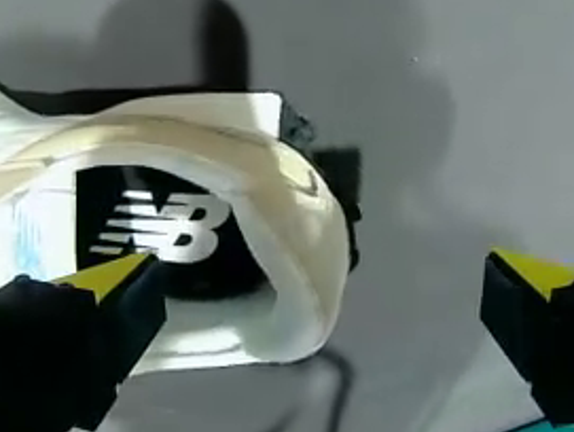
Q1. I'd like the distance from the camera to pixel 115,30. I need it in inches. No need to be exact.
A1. 7 inches

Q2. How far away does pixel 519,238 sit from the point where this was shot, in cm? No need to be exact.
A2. 25 centimeters

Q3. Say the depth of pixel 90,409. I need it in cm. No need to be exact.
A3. 8 centimeters

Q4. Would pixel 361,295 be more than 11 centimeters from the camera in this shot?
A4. yes

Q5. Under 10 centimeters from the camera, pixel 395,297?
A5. no

